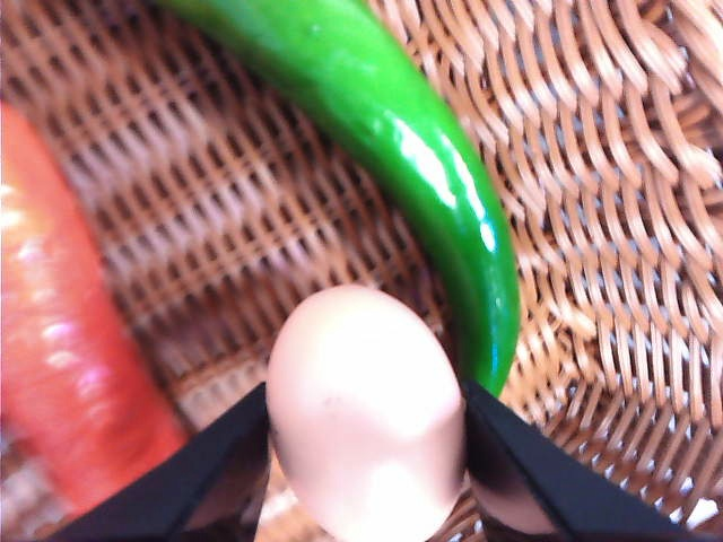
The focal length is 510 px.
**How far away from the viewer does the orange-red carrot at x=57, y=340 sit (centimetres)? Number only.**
10.3

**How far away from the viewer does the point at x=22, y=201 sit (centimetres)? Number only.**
9.7

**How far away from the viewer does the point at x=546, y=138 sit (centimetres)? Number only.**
12.7

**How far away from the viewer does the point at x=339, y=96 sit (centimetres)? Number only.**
10.6

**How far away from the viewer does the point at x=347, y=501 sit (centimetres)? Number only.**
9.2

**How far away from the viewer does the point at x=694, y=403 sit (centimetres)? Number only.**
14.0

